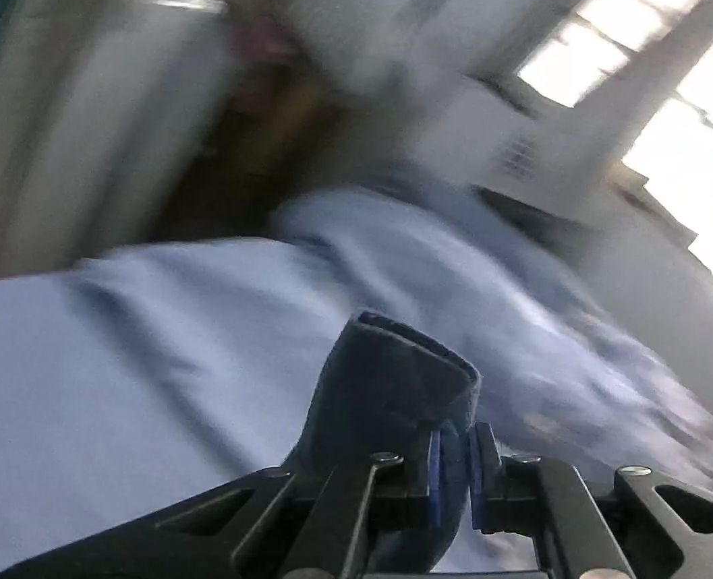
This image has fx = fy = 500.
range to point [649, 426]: 70.9 centimeters
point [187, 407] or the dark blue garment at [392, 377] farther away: Point [187, 407]
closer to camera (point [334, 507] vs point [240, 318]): Point [334, 507]
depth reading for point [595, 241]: 105.4 centimeters
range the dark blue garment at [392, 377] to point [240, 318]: 46.7 centimeters
